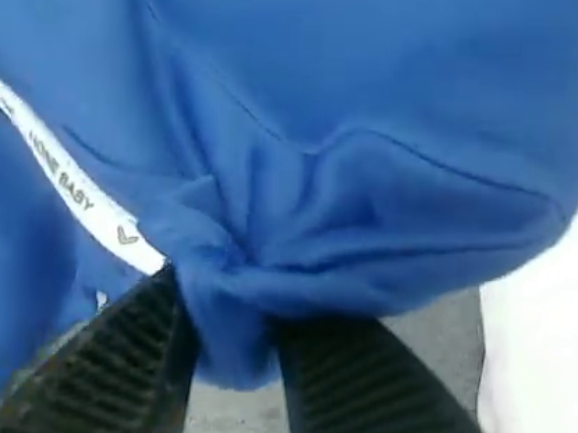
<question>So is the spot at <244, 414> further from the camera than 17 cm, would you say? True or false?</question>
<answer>true</answer>
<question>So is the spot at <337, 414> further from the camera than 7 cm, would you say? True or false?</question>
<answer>true</answer>
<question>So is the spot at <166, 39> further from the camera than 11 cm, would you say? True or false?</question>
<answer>true</answer>
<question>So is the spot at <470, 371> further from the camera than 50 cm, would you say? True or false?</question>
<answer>false</answer>
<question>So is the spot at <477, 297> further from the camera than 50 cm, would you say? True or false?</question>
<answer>false</answer>
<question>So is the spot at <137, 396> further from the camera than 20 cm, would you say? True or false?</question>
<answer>false</answer>
